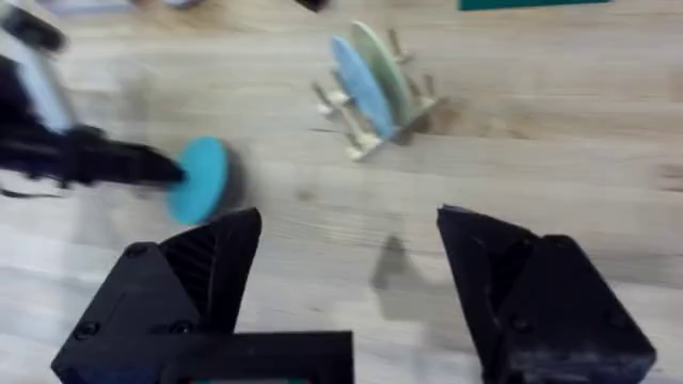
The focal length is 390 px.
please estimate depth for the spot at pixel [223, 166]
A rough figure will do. I'd say 0.48 m.
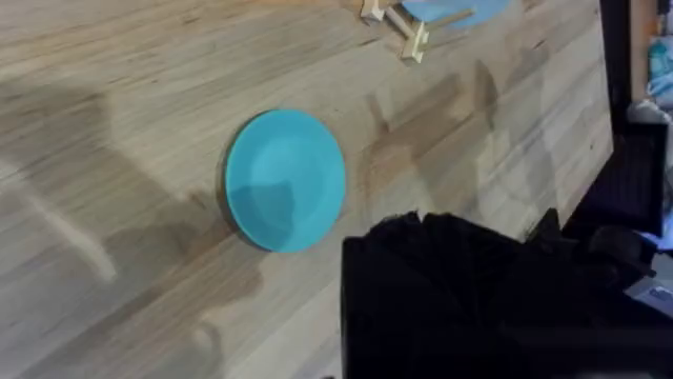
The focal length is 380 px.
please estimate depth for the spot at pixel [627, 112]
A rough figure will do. I'd say 1.57 m.
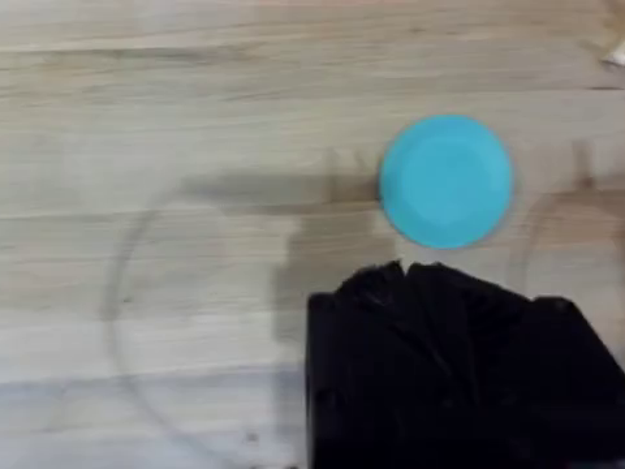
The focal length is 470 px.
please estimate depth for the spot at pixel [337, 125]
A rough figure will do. I'd say 0.41 m.
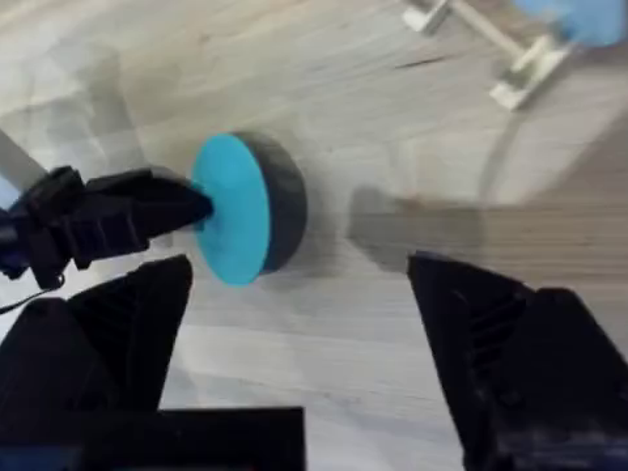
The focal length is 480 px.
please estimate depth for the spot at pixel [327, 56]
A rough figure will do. I'd say 0.32 m.
